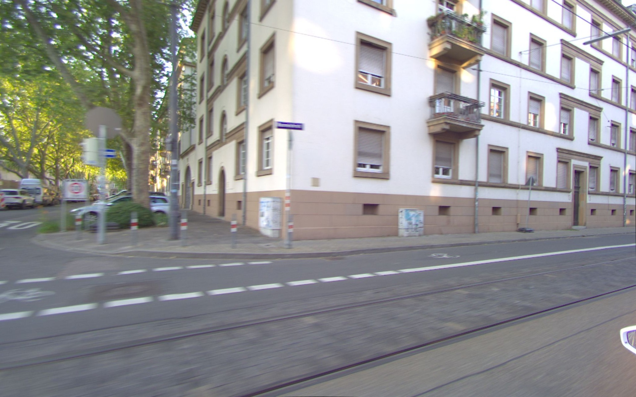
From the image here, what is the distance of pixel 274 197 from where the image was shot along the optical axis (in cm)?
1131

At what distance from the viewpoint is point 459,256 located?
8863 mm

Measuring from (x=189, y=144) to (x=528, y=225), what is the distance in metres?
25.4

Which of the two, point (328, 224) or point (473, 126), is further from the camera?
point (473, 126)

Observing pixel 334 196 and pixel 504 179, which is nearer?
pixel 334 196

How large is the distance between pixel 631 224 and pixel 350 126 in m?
24.0

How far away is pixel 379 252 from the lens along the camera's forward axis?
31.1 feet

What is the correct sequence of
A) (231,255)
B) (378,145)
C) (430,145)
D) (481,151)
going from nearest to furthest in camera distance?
(231,255), (378,145), (430,145), (481,151)

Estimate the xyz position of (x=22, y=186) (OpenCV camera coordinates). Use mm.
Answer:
(-28763, -1382, 31498)

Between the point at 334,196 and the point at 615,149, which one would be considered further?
the point at 615,149

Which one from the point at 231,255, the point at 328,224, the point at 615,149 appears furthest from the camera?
the point at 615,149

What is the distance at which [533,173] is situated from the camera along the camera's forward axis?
19023 mm

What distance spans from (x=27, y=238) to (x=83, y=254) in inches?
174

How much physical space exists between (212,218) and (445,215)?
37.8 ft

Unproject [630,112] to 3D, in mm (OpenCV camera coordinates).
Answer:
(24542, -6718, 25837)

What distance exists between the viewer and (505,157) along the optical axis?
679 inches

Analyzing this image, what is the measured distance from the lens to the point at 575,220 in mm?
21910

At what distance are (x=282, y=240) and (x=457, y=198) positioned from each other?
9512 mm

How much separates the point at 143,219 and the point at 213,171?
8.13 metres

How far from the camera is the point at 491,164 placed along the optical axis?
55.9 ft

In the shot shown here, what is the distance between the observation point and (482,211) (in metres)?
16.4

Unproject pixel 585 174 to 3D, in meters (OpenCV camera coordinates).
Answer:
(17.92, -1.75, 22.05)

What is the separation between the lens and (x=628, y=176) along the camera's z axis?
2641 centimetres
